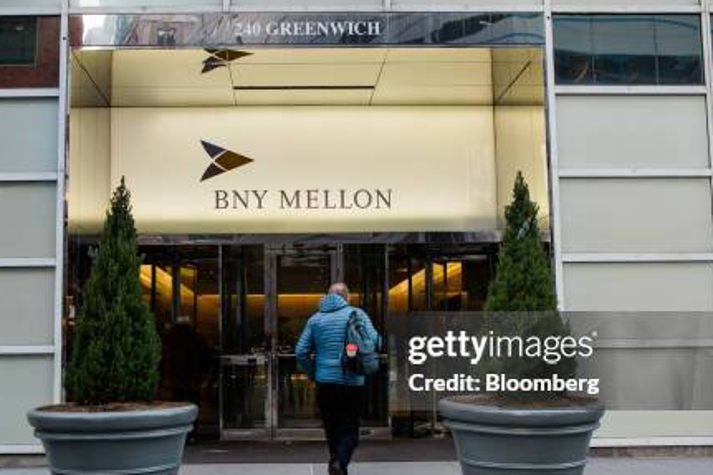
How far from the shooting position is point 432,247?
38.6 feet

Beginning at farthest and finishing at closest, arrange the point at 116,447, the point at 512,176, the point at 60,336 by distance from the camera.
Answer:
1. the point at 512,176
2. the point at 60,336
3. the point at 116,447

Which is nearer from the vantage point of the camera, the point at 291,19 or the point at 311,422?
the point at 291,19

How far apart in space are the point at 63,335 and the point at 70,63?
2852 millimetres

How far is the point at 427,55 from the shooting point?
1000 centimetres

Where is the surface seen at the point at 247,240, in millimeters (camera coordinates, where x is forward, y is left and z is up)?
(11154, 1360, -41)

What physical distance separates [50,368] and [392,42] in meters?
4.93

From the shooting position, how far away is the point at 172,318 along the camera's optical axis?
11329 millimetres

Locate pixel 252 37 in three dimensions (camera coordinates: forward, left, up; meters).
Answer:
(9.52, 1.11, 2.12)

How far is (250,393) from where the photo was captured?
446 inches

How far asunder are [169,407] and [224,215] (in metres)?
5.45

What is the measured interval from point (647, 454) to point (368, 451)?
9.69ft

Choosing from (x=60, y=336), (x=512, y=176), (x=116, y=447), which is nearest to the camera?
(x=116, y=447)

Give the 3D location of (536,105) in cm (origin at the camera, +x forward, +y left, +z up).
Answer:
(992, -195, 143)

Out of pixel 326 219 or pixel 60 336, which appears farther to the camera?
pixel 326 219

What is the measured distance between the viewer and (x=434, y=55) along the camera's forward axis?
10000 mm

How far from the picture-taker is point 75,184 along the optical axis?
9.30m

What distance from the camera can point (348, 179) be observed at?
11605mm

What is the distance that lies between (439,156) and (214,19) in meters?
3.60

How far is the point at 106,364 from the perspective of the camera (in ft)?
20.5

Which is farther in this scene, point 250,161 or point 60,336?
point 250,161

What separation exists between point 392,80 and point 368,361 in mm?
4409

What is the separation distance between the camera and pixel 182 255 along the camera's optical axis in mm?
11439
